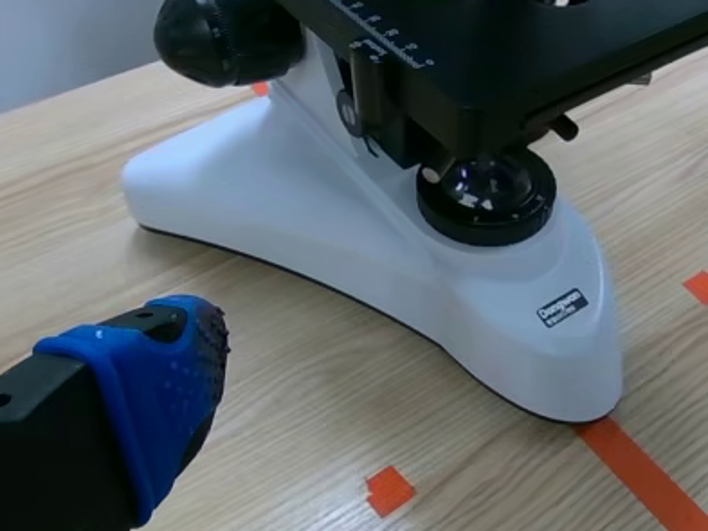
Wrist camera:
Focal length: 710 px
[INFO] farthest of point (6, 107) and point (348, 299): point (6, 107)
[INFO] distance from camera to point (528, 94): 22.0 centimetres
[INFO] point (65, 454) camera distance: 8.4 centimetres
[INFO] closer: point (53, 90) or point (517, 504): point (517, 504)
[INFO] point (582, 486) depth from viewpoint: 30.4 centimetres
